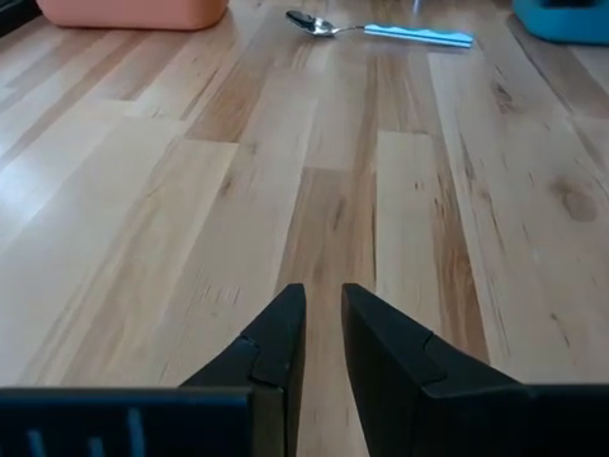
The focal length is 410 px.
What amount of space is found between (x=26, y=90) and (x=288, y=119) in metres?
0.210

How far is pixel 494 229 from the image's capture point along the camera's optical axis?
0.697ft

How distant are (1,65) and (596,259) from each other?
0.453 meters

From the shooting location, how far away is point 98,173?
0.239m

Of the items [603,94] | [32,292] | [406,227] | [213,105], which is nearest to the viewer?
[32,292]

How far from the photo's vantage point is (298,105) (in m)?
0.300

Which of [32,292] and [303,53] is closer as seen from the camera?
[32,292]

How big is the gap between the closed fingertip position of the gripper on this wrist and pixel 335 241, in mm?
95

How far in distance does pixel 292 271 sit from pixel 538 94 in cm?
25.8

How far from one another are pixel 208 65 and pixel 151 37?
9.0cm

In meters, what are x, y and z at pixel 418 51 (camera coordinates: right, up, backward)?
(0.103, 0.161, -0.377)

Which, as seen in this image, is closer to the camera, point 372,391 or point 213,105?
point 372,391

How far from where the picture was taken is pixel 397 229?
21.1 cm

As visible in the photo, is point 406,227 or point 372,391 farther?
point 406,227

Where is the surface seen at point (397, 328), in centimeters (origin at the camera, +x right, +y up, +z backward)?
(1.8, -1.9, -7.8)

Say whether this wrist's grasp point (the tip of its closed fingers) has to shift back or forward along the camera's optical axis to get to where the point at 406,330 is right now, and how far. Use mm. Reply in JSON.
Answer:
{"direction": "back", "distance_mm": 32}

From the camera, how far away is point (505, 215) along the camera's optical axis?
22.0cm

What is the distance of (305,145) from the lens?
263 millimetres

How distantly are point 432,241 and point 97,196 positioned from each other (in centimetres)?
18.0

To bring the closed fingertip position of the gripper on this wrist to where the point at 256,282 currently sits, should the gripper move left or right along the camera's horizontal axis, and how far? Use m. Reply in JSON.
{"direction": "left", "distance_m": 0.027}

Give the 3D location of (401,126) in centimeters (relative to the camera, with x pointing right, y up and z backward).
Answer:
(6.6, 6.9, -28.2)

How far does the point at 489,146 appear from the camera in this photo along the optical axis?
0.876ft

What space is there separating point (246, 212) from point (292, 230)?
0.028 metres

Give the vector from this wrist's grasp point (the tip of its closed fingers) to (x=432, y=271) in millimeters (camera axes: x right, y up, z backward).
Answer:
(53, 1, -81)

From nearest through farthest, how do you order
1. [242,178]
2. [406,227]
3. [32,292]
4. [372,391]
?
1. [372,391]
2. [32,292]
3. [406,227]
4. [242,178]

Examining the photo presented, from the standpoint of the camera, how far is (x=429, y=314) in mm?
174

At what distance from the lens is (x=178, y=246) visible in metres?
0.198
